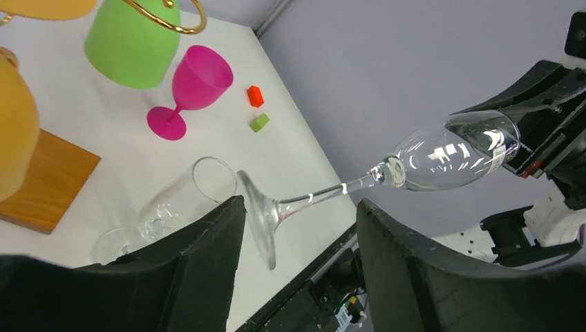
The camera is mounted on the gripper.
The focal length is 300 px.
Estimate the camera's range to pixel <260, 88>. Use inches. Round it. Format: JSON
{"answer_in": 31}
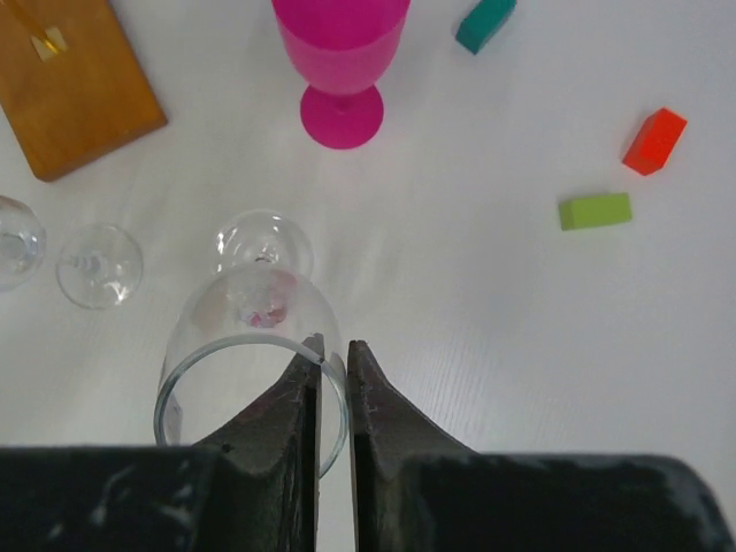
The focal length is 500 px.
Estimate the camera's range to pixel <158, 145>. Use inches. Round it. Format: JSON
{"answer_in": 17}
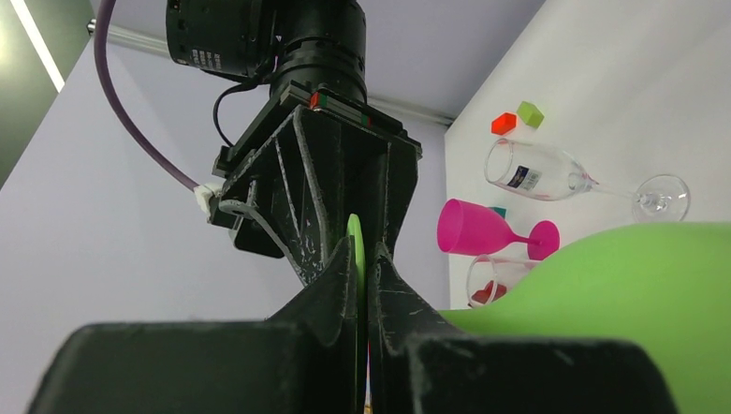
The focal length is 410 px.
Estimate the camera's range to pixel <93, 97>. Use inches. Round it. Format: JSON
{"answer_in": 35}
